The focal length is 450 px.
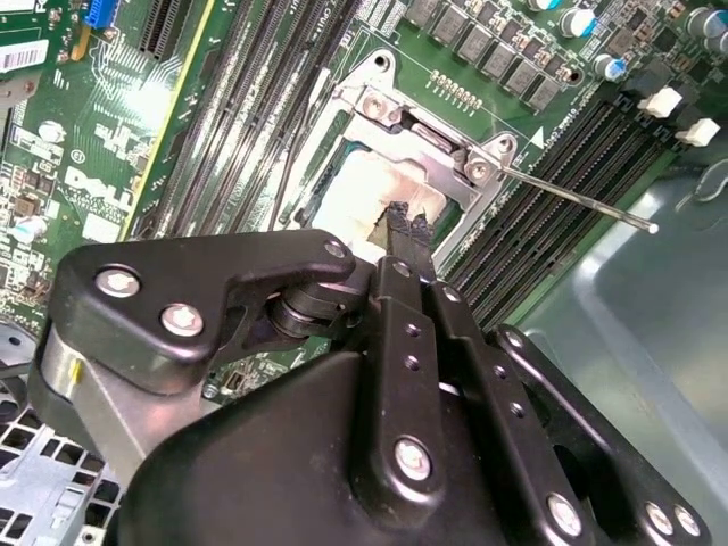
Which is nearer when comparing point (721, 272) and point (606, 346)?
point (721, 272)

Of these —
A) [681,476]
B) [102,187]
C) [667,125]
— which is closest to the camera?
[681,476]

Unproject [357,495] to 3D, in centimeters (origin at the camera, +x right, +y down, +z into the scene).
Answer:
(-0.1, 3.1, 6.1)

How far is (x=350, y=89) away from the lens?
159 millimetres

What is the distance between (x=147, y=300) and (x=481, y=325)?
174 millimetres

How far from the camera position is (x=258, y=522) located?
0.172 ft

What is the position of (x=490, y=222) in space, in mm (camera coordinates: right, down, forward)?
(54, -20, 189)

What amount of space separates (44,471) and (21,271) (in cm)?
11.1

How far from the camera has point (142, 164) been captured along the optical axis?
6.82 inches

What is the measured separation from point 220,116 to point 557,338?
163mm

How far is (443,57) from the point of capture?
6.11 inches

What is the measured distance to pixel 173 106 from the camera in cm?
13.1

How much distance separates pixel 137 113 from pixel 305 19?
0.070 m

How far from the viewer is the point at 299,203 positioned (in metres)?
0.179

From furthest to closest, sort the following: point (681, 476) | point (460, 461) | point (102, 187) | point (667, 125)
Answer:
point (102, 187)
point (667, 125)
point (681, 476)
point (460, 461)

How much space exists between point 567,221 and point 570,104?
0.155ft

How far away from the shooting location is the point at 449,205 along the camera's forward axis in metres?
0.179

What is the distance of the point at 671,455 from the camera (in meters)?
0.134

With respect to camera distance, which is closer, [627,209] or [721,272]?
[721,272]

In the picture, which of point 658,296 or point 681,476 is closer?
point 681,476

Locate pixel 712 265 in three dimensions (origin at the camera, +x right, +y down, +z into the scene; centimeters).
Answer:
(11.8, -0.2, 15.0)

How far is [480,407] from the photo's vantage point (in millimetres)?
84

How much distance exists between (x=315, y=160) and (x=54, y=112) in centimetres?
9.6
